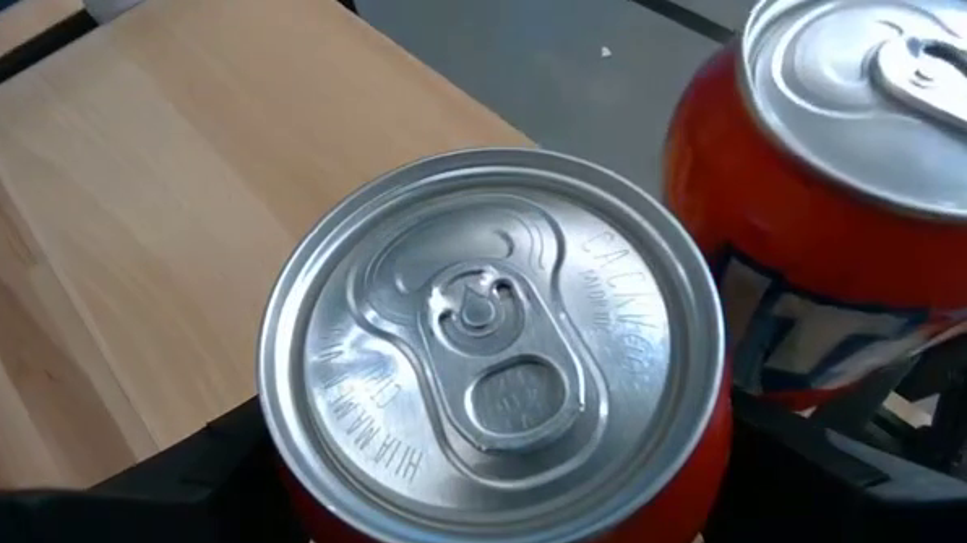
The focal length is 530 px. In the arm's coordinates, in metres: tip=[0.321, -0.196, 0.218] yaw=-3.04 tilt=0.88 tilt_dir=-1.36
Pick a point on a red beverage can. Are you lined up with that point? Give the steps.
Red beverage can: pixel (495, 357)
Spot straight below the gripper: (509, 381)
Error right in the picture: about -0.001 m
Error up in the picture: about -0.011 m (measured in the arm's xy plane; from this camera angle, the point appears above the landing spot)
Picture right, in the arm's axes = (cos(yaw), sin(yaw)) = (cos(-3.04), sin(-3.04)) = (-0.995, -0.101)
Picture up, in the arm's axes = (-sin(yaw), cos(yaw)) = (0.101, -0.995)
Move = error right * picture right + error up * picture up = -0.001 * (-0.995, -0.101) + (-0.011) * (0.101, -0.995) = (0.000, 0.011) m
Goal = tip + move = (0.321, -0.196) + (0.000, 0.011) = (0.321, -0.185) m
Length of the move = sqrt(0.000^2 + 0.011^2) = 0.011 m
Lined up (within 0.02 m)? 0.011 < 0.02, so yes
